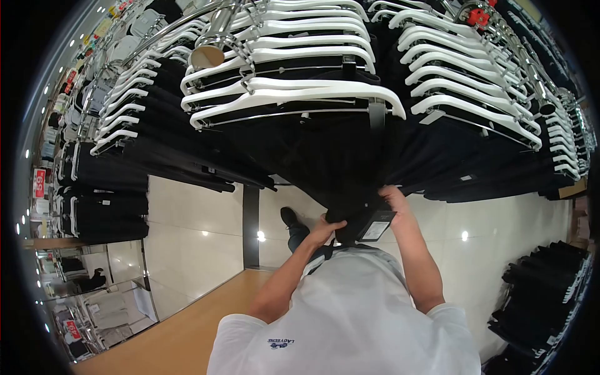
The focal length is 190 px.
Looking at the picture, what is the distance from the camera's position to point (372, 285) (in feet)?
1.106

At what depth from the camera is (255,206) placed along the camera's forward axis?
58.23 inches

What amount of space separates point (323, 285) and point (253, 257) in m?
1.207

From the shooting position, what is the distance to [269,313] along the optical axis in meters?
0.398

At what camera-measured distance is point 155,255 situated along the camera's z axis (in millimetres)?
1571

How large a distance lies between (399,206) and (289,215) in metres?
1.103

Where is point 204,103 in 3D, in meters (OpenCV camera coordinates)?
(-0.198, -0.176, 0.296)

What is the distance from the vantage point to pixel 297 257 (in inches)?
20.03

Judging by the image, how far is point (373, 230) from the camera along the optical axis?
382mm

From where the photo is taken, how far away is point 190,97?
0.259 metres

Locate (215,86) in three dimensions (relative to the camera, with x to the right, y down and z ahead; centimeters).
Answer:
(-17.6, -20.9, 29.2)

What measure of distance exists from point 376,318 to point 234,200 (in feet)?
4.750

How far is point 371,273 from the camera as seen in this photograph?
0.388 m

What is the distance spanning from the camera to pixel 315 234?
521 mm

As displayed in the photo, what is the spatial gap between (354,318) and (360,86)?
1.032 feet

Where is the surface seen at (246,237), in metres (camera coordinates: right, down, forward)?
(-0.502, 0.342, 1.476)
